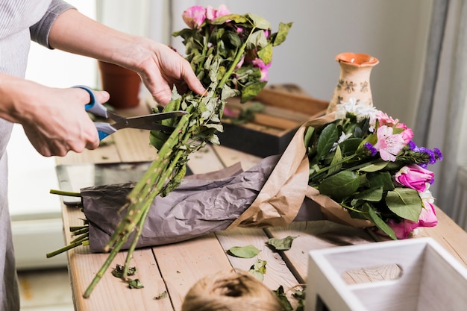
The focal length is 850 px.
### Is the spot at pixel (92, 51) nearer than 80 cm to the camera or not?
Nope

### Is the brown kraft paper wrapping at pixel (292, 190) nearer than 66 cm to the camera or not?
Nope

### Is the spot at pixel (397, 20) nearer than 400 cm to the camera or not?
Yep

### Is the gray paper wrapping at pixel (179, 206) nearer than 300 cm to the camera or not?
Yep

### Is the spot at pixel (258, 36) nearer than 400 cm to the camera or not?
Yep

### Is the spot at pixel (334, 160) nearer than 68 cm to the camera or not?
Nope

